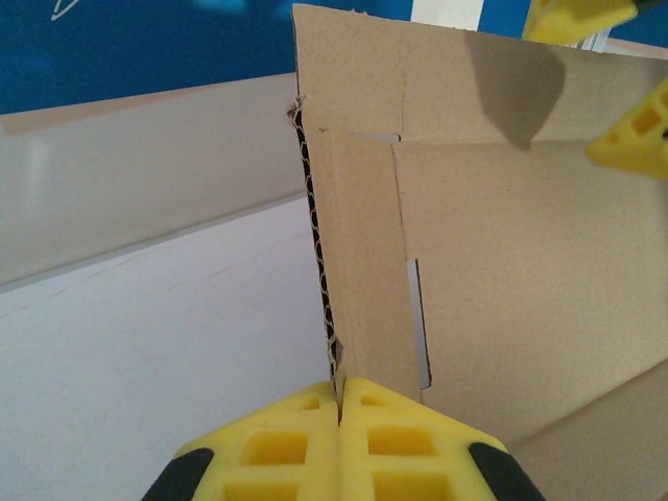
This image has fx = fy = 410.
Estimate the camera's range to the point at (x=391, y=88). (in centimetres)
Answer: 16.3 centimetres
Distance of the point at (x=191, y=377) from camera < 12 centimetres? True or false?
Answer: false
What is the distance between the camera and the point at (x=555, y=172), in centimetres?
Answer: 22.4 centimetres
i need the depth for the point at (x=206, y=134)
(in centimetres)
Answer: 40.4 centimetres
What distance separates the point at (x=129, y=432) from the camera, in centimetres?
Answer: 24.6 centimetres
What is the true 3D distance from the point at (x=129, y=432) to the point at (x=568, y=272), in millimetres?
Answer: 275 millimetres
